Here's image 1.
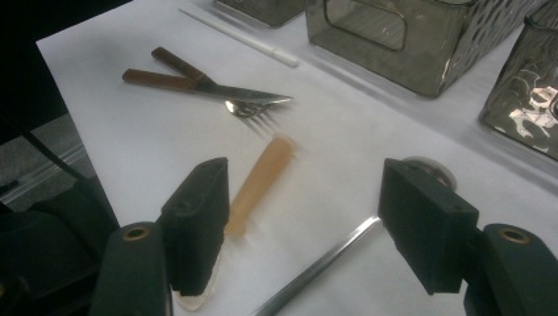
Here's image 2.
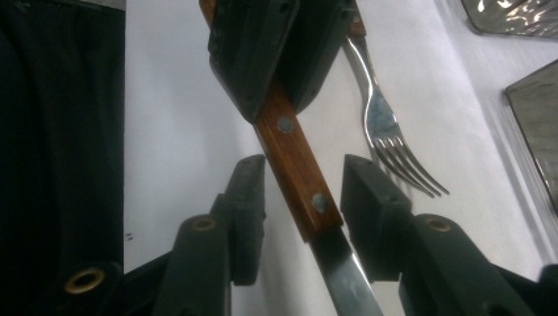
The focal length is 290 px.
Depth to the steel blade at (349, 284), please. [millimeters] 69 mm
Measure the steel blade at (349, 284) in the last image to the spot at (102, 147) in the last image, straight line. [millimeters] 159 mm
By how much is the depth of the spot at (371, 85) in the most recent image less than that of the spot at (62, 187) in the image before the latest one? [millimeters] 945 mm
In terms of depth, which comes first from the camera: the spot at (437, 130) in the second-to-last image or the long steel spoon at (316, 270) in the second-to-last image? the long steel spoon at (316, 270) in the second-to-last image
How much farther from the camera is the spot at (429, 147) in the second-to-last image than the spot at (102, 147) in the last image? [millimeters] 40 mm
